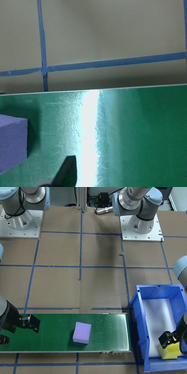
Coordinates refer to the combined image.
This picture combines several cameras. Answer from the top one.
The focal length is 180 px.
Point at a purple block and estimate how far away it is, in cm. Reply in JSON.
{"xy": [7, 144], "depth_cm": 23.4}
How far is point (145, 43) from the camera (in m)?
0.277
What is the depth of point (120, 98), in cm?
22.1
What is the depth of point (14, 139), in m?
0.244
